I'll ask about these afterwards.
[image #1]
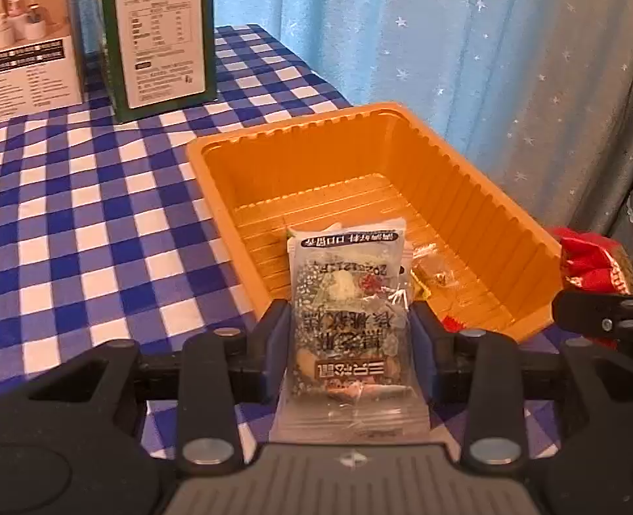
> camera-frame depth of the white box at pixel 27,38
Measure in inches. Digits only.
18
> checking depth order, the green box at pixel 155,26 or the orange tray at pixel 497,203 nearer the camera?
orange tray
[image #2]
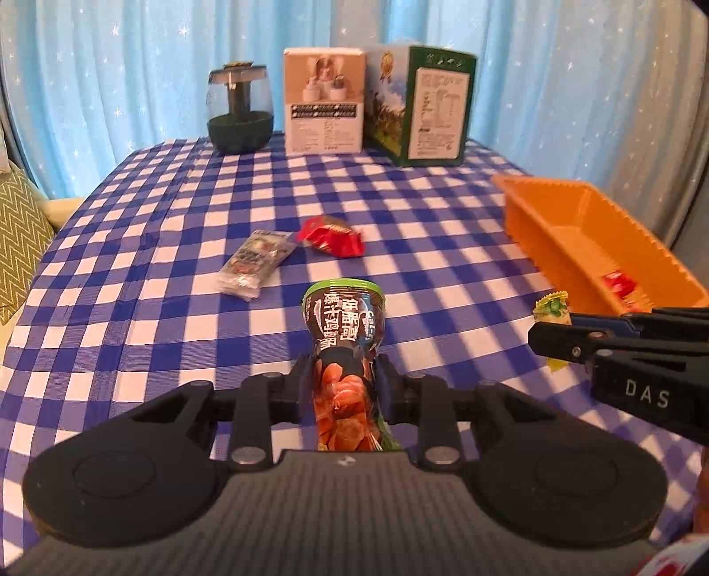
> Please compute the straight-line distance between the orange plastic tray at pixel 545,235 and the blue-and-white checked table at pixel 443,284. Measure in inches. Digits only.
5
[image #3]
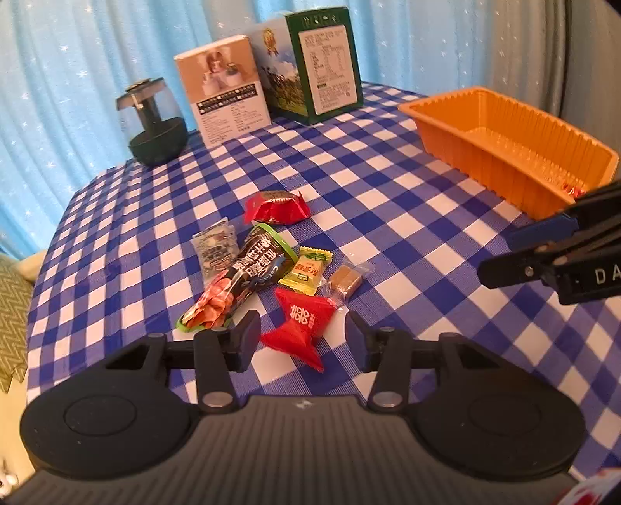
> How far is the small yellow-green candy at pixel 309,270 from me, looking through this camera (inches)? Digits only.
9
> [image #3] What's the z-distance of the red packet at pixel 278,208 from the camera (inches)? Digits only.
11
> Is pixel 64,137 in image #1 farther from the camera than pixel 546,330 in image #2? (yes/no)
Yes
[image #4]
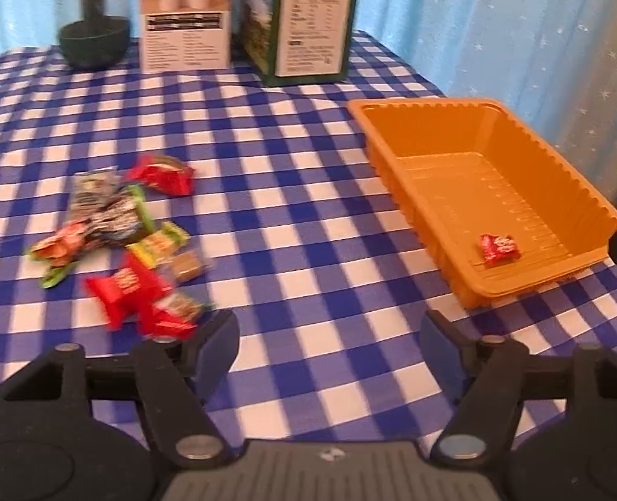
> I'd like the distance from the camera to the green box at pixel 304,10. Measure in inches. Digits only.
21
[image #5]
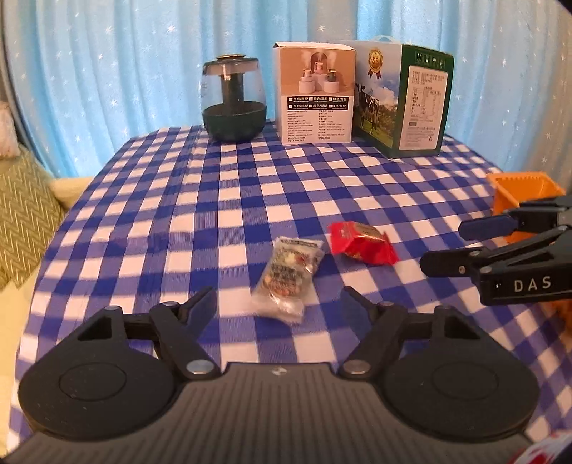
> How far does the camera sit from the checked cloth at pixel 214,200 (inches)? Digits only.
13
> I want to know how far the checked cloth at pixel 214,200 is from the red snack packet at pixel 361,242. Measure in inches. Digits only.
7
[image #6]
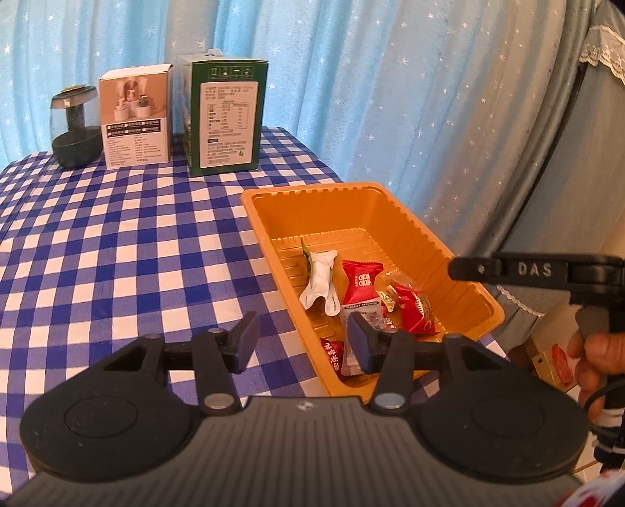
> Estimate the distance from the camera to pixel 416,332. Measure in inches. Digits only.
11
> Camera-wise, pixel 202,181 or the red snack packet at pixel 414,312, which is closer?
red snack packet at pixel 414,312
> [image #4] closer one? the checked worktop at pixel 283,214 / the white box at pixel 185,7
checked worktop
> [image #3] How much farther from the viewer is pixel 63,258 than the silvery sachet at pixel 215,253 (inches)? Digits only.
3
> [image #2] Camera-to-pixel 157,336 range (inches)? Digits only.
9
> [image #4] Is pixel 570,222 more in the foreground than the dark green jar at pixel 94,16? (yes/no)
Yes
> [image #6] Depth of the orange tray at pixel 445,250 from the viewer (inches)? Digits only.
13
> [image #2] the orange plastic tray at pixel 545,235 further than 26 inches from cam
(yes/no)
No
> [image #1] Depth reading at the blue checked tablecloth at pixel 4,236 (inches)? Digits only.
15
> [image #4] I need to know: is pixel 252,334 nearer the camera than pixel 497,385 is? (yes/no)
No
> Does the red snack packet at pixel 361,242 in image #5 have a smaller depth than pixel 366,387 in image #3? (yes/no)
No
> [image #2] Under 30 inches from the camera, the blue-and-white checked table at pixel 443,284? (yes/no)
Yes
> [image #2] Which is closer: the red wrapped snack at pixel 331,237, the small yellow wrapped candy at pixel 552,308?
small yellow wrapped candy
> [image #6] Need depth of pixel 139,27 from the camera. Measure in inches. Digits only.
21
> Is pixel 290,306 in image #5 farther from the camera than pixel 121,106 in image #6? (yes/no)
No
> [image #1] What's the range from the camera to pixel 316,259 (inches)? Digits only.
6
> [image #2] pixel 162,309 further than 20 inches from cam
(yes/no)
No
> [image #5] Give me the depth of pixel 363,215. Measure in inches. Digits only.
12
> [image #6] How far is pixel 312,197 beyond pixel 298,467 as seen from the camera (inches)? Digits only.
13
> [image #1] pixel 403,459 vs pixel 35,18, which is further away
pixel 35,18
